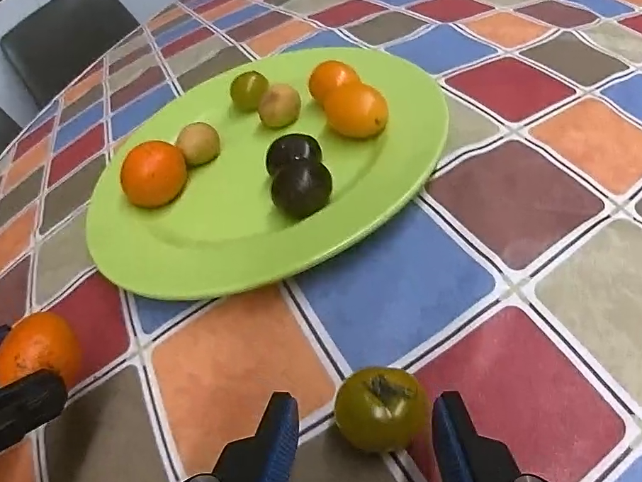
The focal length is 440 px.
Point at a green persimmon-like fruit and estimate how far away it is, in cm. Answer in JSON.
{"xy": [380, 409], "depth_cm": 12.6}
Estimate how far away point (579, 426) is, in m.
0.131
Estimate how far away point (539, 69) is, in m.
0.264
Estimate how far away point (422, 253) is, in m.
0.185
